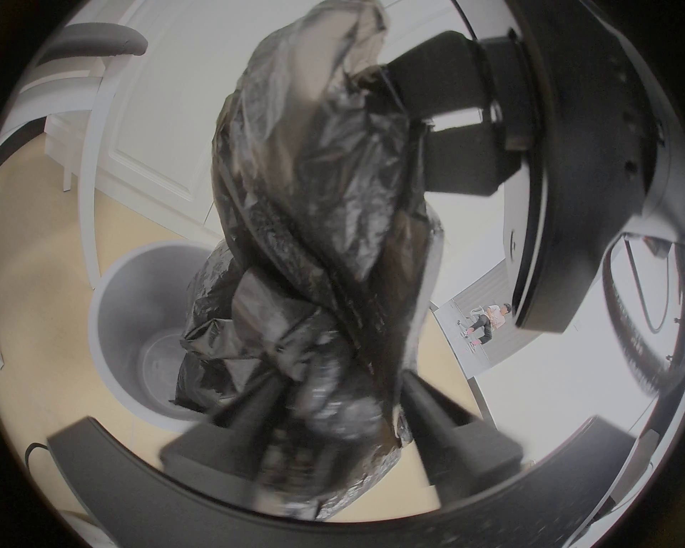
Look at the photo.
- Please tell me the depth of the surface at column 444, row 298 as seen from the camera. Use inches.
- Estimated at 83 inches.
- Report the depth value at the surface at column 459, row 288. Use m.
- Estimated at 2.01 meters.
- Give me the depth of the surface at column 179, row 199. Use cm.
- Roughly 36 centimeters.
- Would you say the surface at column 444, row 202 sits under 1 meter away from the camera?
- Yes
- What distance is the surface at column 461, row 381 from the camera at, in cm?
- About 148 centimeters.
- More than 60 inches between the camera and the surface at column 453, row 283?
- Yes
